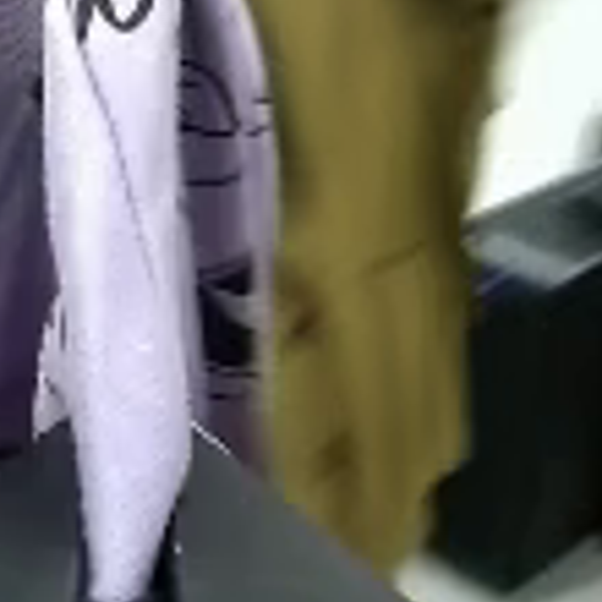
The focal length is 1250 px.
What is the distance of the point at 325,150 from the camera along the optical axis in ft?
2.515

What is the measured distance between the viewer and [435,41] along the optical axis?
82.2 cm

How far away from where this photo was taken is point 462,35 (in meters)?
0.834

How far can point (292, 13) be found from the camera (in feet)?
2.388

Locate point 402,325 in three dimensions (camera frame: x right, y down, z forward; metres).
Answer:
(0.068, 0.017, 0.882)

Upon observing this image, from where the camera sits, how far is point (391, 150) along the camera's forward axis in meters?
0.821

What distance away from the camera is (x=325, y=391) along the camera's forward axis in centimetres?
83.1

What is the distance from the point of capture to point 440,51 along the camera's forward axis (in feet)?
2.722

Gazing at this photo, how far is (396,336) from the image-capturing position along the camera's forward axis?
0.881 metres

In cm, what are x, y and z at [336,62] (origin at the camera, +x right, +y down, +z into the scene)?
(2.1, -14.2, 75.8)

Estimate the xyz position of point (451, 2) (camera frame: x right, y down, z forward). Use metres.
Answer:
(0.093, -0.188, 0.814)

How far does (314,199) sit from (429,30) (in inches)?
5.42

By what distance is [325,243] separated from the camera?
30.97 inches
